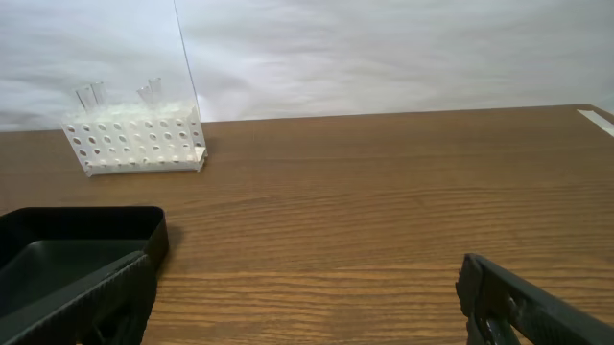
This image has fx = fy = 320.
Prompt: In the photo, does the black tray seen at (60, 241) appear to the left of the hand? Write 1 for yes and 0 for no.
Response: 1

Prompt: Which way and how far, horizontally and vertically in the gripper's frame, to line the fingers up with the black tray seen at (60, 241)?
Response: left 11.1 inches / down 6.3 inches

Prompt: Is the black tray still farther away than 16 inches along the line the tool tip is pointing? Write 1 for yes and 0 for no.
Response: 0

